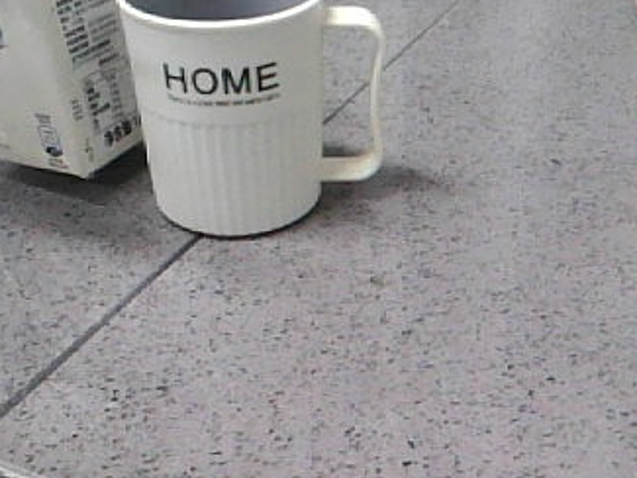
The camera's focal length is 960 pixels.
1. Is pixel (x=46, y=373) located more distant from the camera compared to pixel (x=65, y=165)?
Nope.
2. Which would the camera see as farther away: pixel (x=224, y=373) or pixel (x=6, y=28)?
Between pixel (x=6, y=28) and pixel (x=224, y=373), the one that lies farther from the camera is pixel (x=6, y=28).
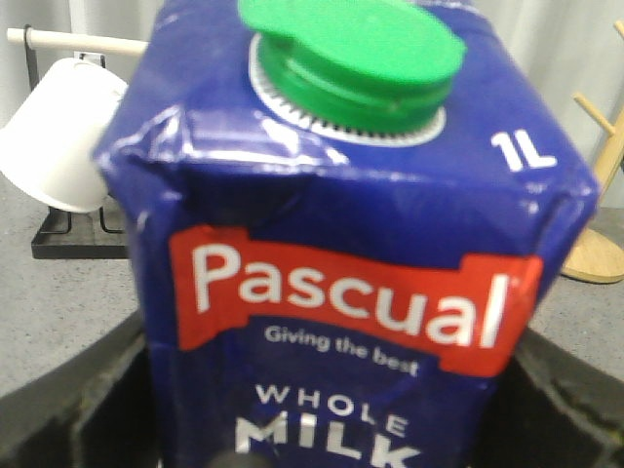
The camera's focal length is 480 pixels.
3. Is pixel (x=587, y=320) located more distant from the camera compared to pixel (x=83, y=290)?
Yep.
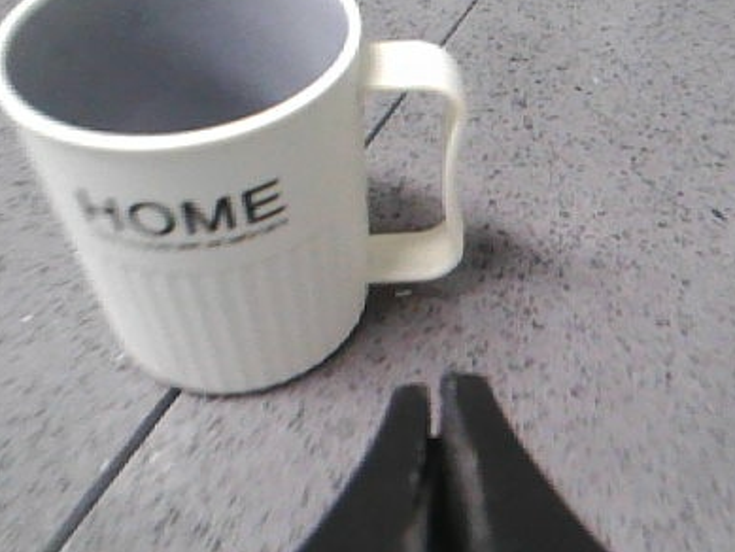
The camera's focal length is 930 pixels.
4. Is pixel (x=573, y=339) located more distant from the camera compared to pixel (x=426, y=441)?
Yep.
